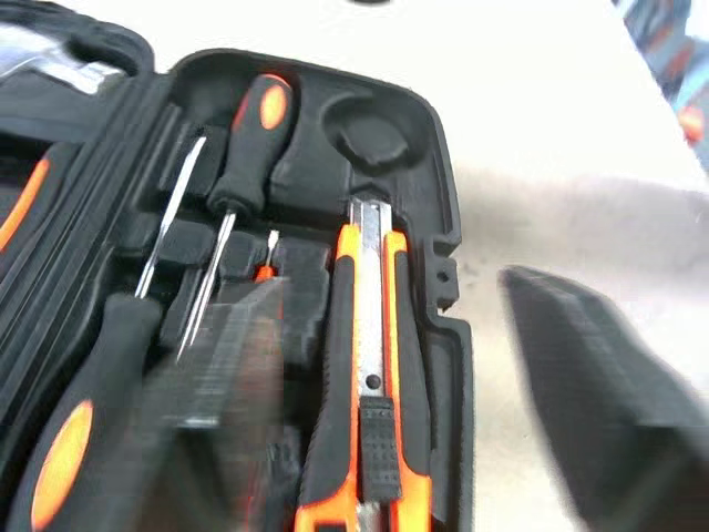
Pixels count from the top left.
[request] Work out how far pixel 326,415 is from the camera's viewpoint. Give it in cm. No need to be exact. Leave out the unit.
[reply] 13
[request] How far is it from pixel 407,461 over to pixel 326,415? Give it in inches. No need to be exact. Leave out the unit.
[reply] 1
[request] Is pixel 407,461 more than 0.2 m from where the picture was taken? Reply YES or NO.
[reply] NO.
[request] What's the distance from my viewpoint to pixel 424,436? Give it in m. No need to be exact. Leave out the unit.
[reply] 0.14
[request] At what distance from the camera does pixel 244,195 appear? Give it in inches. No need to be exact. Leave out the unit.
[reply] 7
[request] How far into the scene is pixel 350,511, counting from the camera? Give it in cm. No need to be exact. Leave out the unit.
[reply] 12
